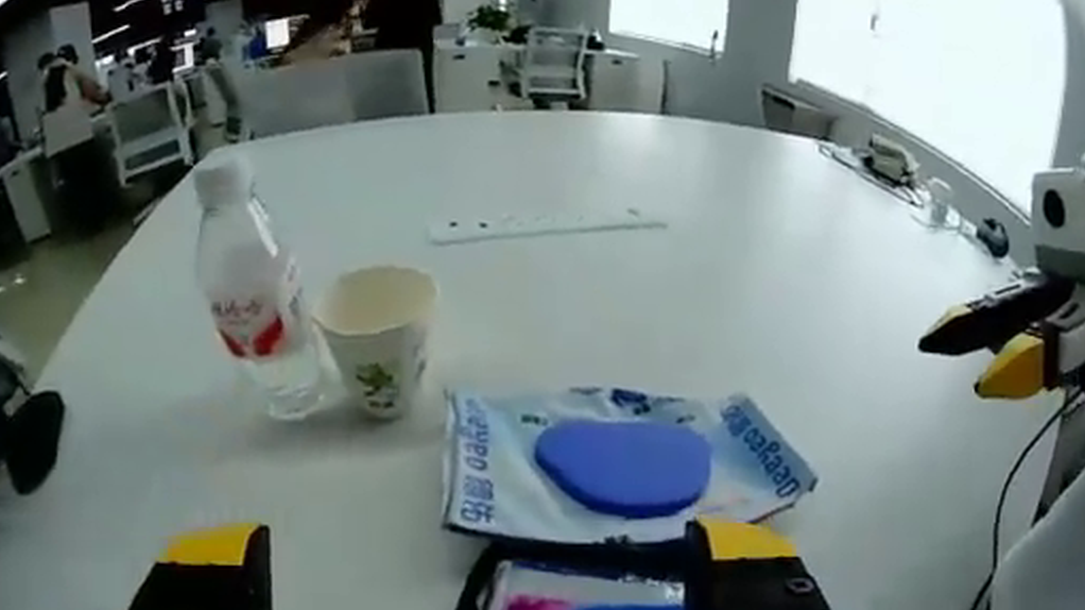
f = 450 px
<question>For the cup to come late in a sideways sweep across the picture, which side should the sweep start on, right or left? Format: JSON</question>
<answer>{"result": "right"}</answer>
<question>Would shoving the cup leftward bring it closer to the middle of the picture? Format: JSON</question>
<answer>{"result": "no"}</answer>
